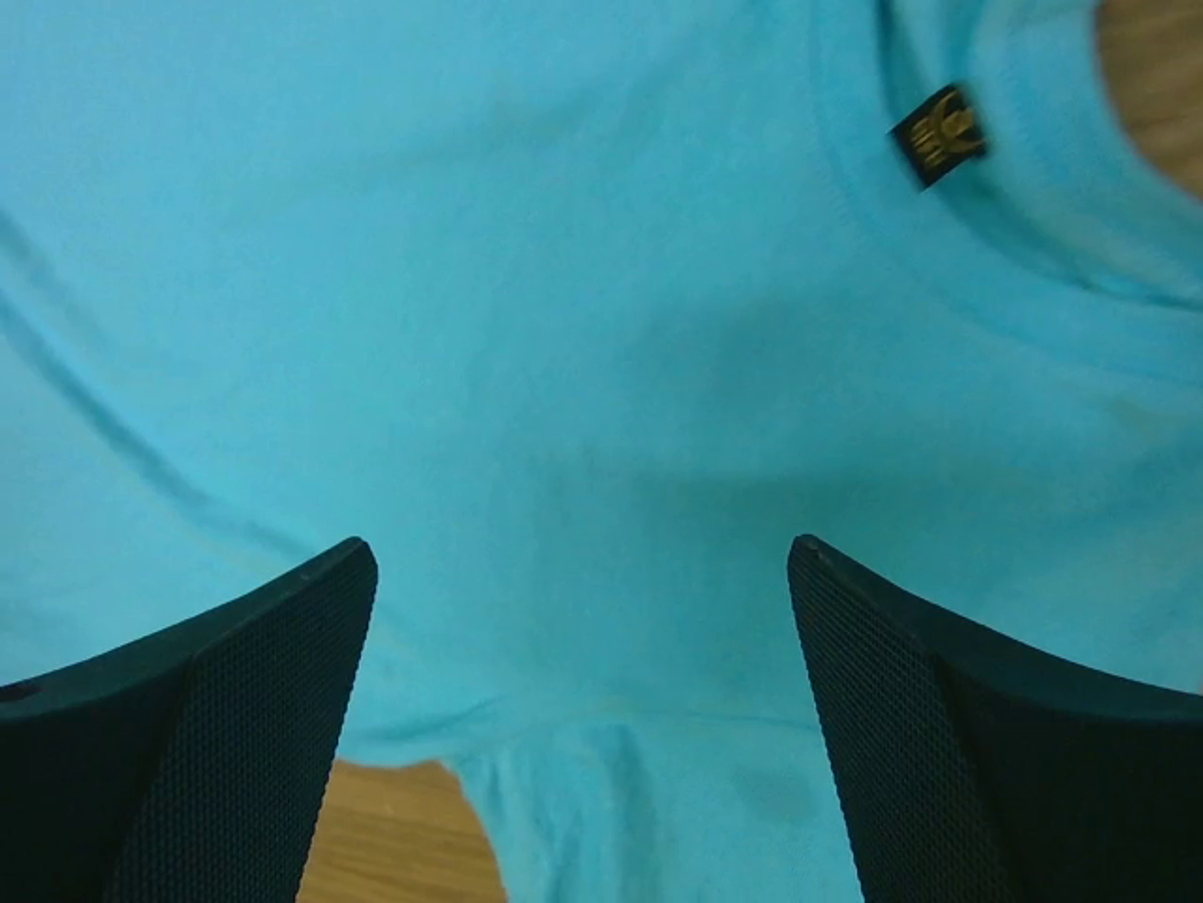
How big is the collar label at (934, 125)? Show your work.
Actual size ≈ 1.5 cm
Edges: (922, 104), (957, 164)
Apparent size = sqrt((957 - 922)^2 + (164 - 104)^2) = 69 px
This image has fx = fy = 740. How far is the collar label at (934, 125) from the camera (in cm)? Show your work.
Distance from the camera = focal length * actual size / apparent size = 740 * 1.5 / 69 = 16.1 cm
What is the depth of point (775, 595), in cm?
21.6
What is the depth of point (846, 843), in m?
0.221
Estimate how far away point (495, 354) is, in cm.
23.8
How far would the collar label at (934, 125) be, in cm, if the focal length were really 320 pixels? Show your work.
Distance from the camera = focal length * actual size / apparent size = 320 * 1.5 / 69 = 7.0 cm
